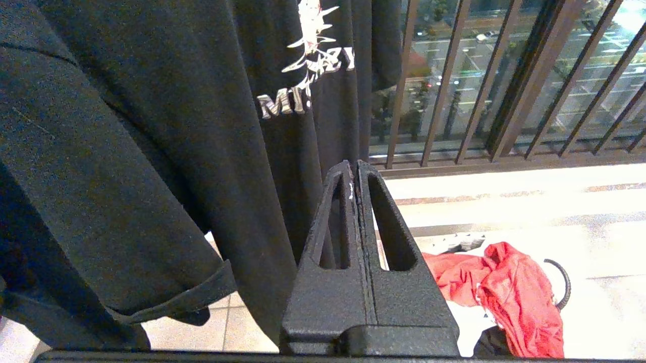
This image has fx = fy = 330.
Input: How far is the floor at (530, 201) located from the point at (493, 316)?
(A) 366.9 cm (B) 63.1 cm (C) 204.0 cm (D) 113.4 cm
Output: (B)
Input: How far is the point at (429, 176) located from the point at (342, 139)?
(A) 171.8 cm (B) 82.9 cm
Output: (B)
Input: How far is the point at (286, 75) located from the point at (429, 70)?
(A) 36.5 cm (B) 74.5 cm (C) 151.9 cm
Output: (B)
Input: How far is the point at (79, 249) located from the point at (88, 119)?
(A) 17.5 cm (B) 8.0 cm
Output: (B)
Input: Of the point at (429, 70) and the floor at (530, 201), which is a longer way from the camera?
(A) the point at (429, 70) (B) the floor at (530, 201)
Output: (B)
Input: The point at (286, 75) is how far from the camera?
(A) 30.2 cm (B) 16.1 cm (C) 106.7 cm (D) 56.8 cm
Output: (A)
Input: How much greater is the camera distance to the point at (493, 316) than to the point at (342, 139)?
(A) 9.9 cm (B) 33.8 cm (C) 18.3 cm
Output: (B)
